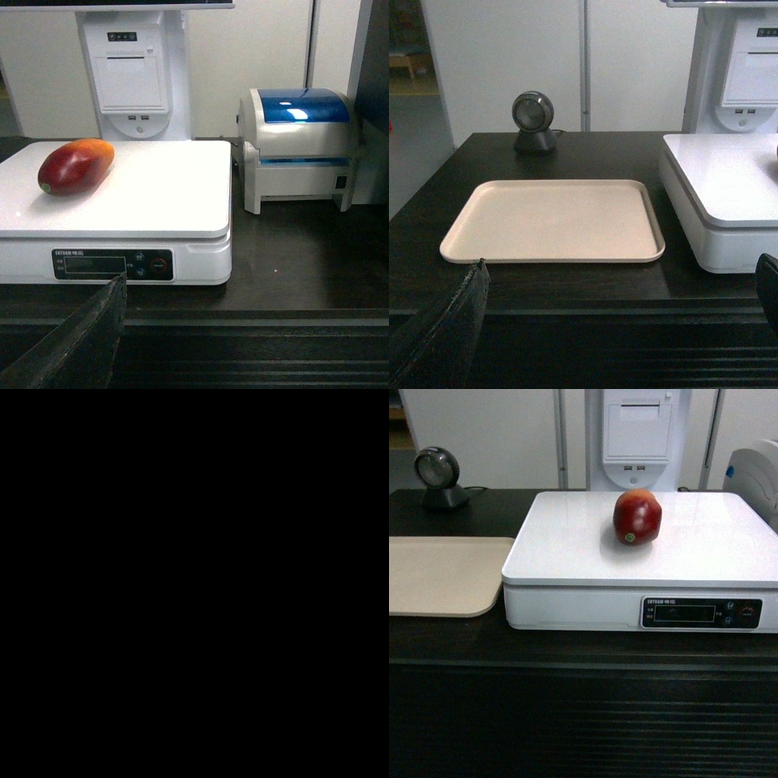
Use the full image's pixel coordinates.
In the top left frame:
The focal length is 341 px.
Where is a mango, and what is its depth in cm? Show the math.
Position in the image: (75, 164)
Edge pixels: (38, 174), (114, 159)
Apparent size = sqrt((114 - 38)^2 + (174 - 159)^2) = 77 px
True size: about 9.5 cm
Distance from the camera = focal length * true size / apparent size = 341 * 9.5 / 77 = 42.1 cm
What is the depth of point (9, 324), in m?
0.38
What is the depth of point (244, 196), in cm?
54.3
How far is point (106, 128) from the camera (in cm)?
66.6
